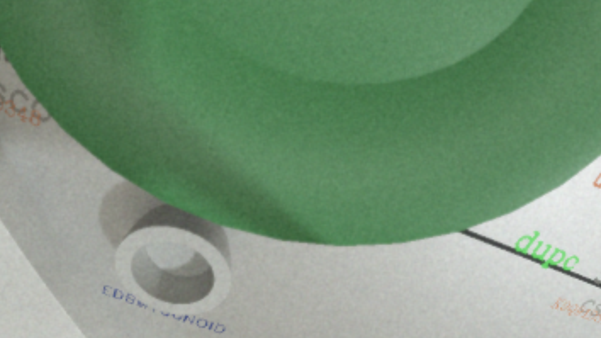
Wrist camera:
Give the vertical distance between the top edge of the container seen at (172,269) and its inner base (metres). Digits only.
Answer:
0.010
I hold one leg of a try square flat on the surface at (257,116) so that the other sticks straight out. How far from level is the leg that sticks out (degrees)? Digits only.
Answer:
63
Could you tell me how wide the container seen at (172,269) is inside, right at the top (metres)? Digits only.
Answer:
0.022
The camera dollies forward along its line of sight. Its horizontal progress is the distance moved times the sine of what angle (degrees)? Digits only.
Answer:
30
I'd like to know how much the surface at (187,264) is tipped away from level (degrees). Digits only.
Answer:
0
